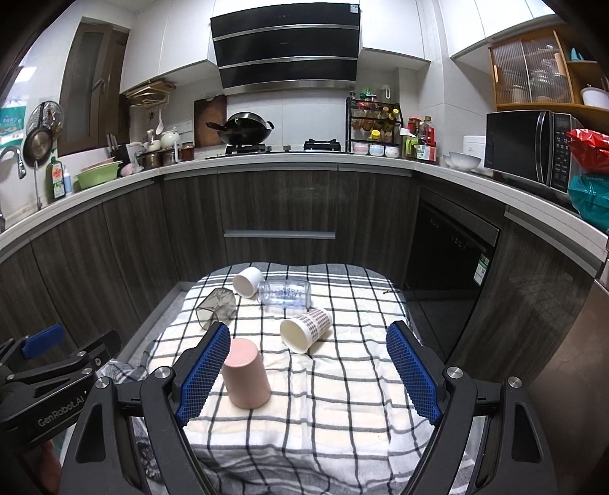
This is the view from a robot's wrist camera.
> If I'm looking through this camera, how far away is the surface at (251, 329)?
about 19.7 inches
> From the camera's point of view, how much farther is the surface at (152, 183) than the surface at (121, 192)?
about 9.0 inches
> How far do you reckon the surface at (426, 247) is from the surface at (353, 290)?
about 21.2 inches
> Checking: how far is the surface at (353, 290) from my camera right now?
about 25.0 inches
